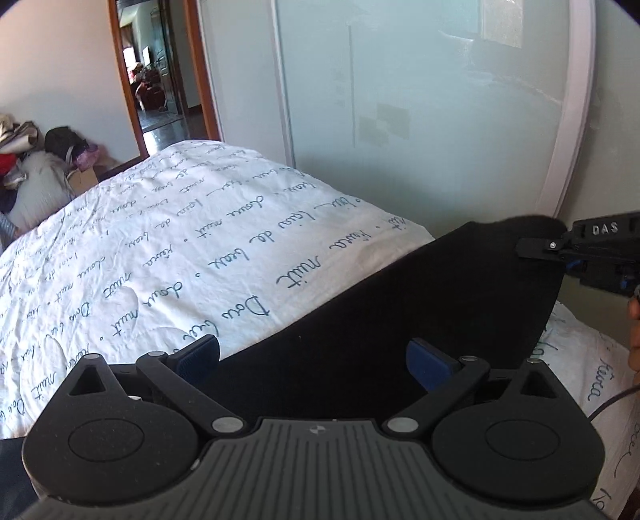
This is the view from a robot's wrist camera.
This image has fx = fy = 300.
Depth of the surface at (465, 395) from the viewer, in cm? 7.1
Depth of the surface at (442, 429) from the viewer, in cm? 5.6
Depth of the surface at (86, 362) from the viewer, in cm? 7.6
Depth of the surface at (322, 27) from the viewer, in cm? 51.5
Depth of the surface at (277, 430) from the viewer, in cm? 5.8
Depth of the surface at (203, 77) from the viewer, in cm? 118.6
